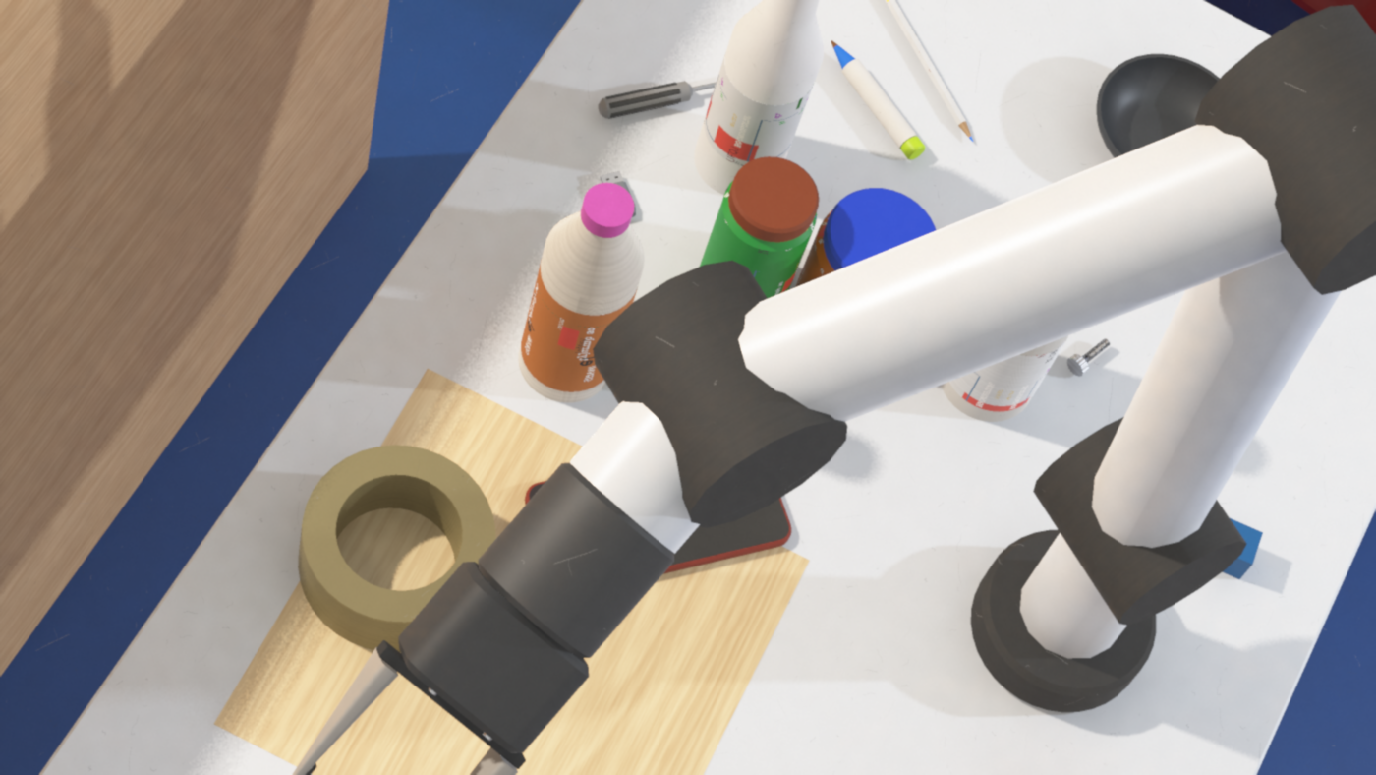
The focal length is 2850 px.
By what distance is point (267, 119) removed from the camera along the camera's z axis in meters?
2.42

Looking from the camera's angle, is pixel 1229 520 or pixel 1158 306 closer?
pixel 1229 520

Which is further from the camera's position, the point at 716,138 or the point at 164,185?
the point at 164,185

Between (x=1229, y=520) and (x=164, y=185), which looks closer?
(x=1229, y=520)

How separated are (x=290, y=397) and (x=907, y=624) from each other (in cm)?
106.7

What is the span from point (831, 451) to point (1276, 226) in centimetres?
24.1

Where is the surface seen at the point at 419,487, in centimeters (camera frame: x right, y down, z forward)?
(-16.4, 6.1, 173.3)

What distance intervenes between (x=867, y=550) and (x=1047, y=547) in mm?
113

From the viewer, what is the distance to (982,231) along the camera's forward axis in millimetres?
1273

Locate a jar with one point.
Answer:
(766, 221)

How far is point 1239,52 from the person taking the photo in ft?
6.69

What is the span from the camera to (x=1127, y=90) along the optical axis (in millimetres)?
1991

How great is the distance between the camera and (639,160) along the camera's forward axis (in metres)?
1.91

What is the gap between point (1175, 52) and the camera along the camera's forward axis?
202.9 centimetres

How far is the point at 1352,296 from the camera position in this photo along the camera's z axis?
1.96m

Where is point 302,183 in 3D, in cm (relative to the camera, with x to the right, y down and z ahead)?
(-35.6, -18.8, 263.2)

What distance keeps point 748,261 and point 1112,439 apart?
28.2cm

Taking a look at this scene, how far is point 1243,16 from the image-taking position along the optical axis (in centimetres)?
311.7
